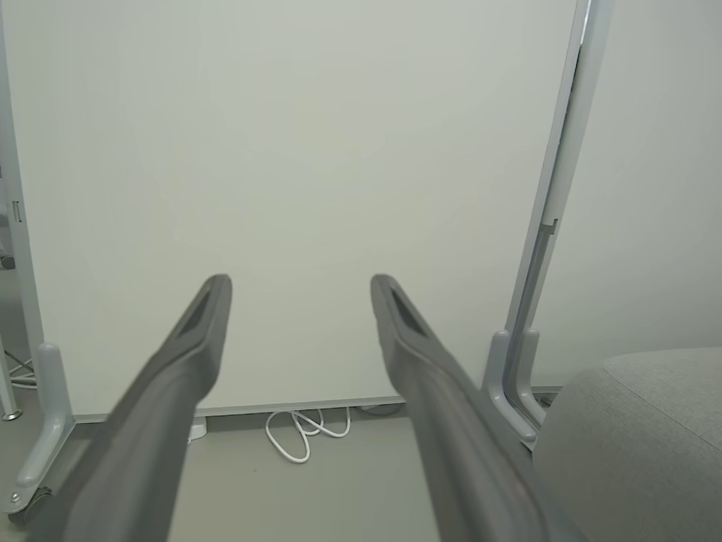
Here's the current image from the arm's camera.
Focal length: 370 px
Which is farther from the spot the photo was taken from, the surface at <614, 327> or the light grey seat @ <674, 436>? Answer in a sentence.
Of the surface at <614, 327> and the light grey seat @ <674, 436>, the one farther from the camera is the surface at <614, 327>.
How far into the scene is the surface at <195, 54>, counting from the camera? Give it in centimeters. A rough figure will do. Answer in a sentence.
The range from the camera to the surface at <195, 54> is 54 cm.
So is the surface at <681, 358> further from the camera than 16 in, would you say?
yes
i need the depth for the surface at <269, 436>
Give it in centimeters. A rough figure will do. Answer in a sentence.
In camera coordinates, the surface at <269, 436> has a depth of 80 cm.
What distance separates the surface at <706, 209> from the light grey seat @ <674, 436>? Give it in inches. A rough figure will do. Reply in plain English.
Straight-line distance, the surface at <706, 209> to the light grey seat @ <674, 436>: 29 in.
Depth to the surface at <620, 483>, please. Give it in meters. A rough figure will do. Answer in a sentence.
From the viewpoint of this photo, the surface at <620, 483> is 0.51 m away.
